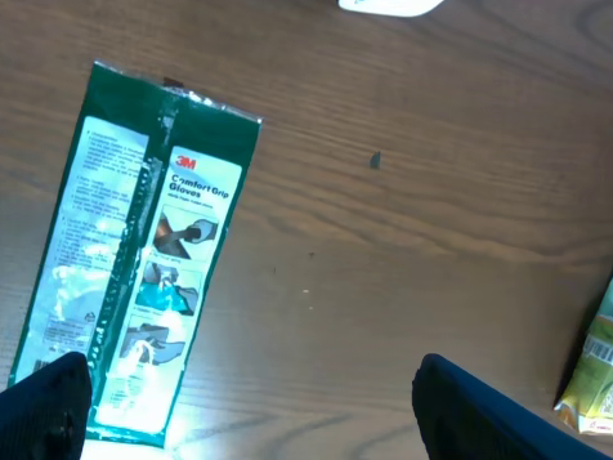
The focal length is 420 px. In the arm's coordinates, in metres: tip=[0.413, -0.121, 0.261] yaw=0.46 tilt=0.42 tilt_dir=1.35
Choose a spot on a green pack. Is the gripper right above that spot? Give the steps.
Green pack: at (143, 254)
Where the gripper would land: (161, 230)
Error right in the picture: about -0.014 m
Error up in the picture: about -0.020 m
Picture right, in the arm's axes = (cos(yaw), sin(yaw)) = (cos(0.46), sin(0.46)) = (0.896, 0.444)
Picture up, in the arm's axes = (-sin(yaw), cos(yaw)) = (-0.444, 0.896)
Move = error right * picture right + error up * picture up = -0.014 * (0.896, 0.444) + (-0.020) * (-0.444, 0.896) = (-0.004, -0.024) m
Goal = tip + move = (0.413, -0.121) + (-0.004, -0.024) = (0.409, -0.145) m
Distance to move = sqrt((-0.004)^2 + (-0.024)^2) = 0.024 m
Lined up (within 0.02 m)? 0.024 >= 0.02, so no
